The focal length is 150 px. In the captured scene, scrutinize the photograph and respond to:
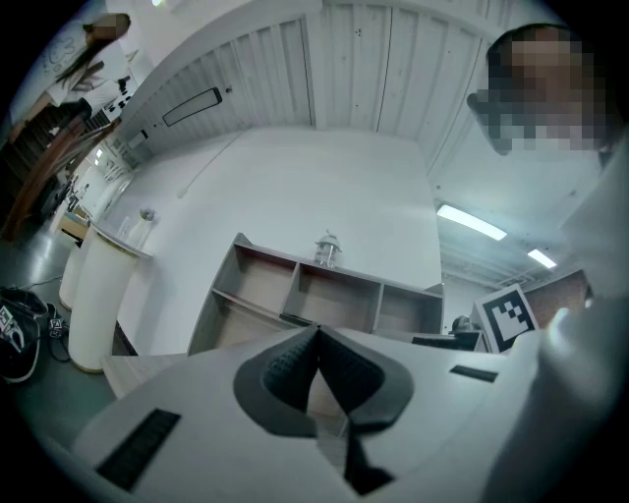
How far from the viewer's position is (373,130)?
3.984 ft

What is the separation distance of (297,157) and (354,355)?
1.270m

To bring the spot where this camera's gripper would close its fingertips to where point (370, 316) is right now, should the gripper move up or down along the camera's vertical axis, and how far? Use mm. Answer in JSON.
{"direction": "down", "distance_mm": 187}

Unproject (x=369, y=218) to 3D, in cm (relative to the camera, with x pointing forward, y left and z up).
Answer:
(75.0, -29.3, 17.4)

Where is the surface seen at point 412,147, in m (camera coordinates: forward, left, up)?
(1.071, -0.922, 0.972)

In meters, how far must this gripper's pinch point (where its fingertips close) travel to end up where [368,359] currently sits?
0.053

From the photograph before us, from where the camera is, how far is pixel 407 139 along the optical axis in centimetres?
114.3

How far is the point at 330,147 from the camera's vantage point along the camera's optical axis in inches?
42.59

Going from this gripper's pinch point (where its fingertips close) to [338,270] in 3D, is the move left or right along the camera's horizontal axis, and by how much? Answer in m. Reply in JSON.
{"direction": "right", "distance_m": 0.081}

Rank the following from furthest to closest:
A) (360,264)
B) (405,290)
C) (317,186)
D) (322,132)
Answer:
(322,132) > (317,186) > (360,264) > (405,290)

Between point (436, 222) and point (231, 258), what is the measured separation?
110.1 centimetres

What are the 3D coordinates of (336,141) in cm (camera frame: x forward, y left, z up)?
(112.7, -20.0, 96.6)

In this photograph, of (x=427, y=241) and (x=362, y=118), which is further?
(x=362, y=118)

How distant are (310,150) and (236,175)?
0.628 metres

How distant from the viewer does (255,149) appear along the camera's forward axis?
1.189m

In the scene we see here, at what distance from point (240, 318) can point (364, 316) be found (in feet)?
1.731

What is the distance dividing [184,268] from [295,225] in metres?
0.710

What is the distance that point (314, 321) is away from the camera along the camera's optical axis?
56.6 cm

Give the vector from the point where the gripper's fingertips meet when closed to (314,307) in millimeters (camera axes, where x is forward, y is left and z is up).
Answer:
(480, 7, -182)

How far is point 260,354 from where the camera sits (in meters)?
0.065

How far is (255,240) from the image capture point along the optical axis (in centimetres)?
74.6

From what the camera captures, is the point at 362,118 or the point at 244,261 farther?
the point at 362,118

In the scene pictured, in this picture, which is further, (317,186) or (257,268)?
(317,186)

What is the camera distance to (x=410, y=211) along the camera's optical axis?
75.4 cm

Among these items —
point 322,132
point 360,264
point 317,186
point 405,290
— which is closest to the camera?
point 405,290

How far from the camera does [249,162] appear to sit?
1.090 metres

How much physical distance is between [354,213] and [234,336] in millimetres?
834
